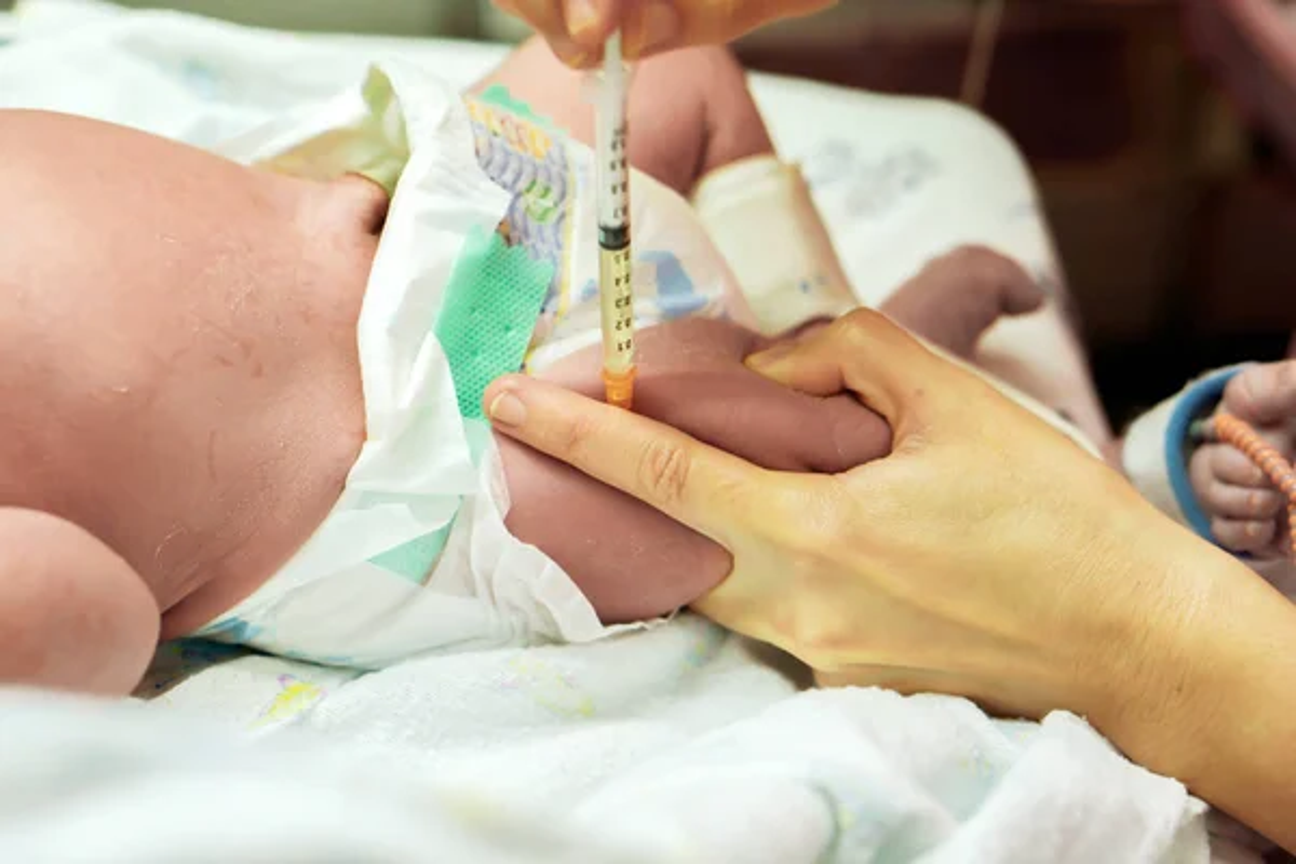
The white diaper: how wide?
a) 7 centimetres
b) 14 centimetres
b) 14 centimetres
What's the straight distance from the blue bracelet at (1180, 437) over to the white diaper at (417, 420)?
a) 8 centimetres
b) 22 centimetres
c) 36 centimetres
d) 13 centimetres
b) 22 centimetres
Give the depth of the white diaper relative to the camera.
a) 92 centimetres
b) 46 centimetres
c) 23 centimetres
b) 46 centimetres
What's the depth to the syringe at (616, 232)?
a) 21 centimetres
b) 45 centimetres
b) 45 centimetres
